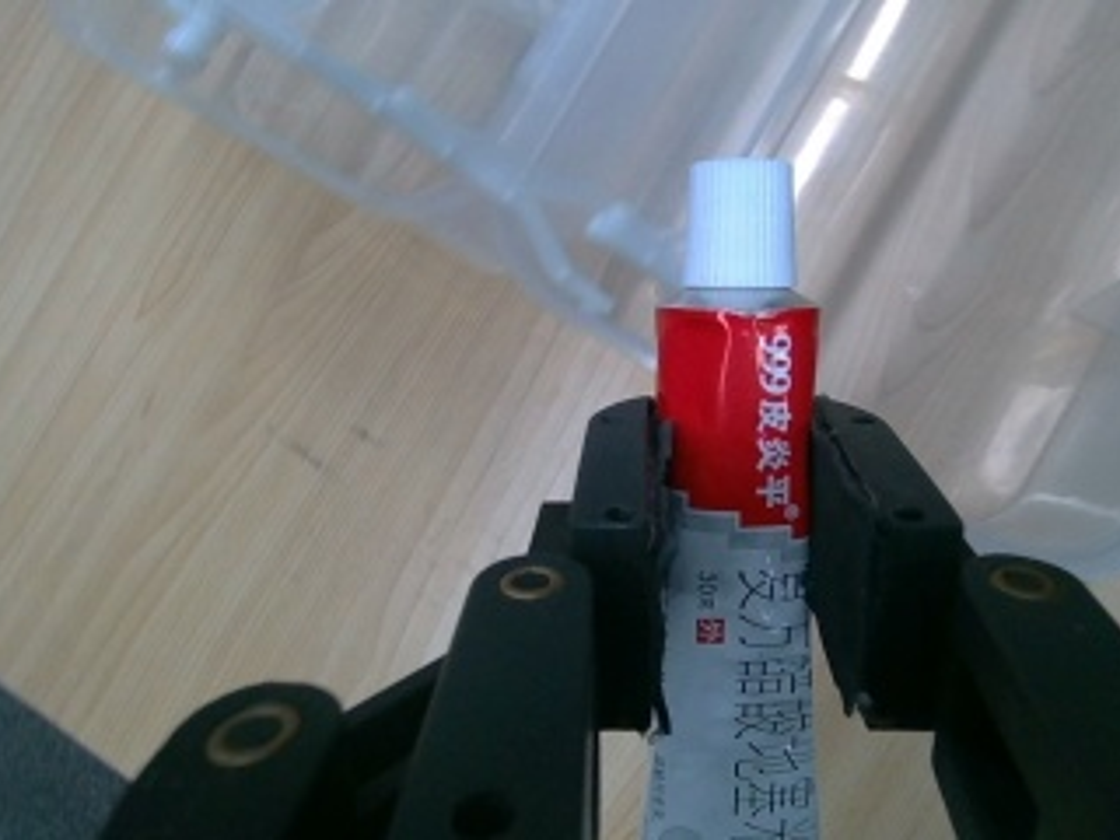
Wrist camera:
<question>Fingers open to 29 millimeters. Is the white cap at pixel (740, 218) too wide for them? (yes/no)</question>
<answer>No.</answer>
<question>For horizontal centring in the photo, must the glue tube travel left or right?</question>
<answer>Left.</answer>
<question>What should the robot do to move the white cap at pixel (740, 218) to where the glue tube at pixel (736, 327) is? Give the distances along the camera's left/right, up/down and forward/back. [millimetres]</question>
<answer>Left by 1 millimeter, down by 14 millimeters, back by 3 millimeters.</answer>
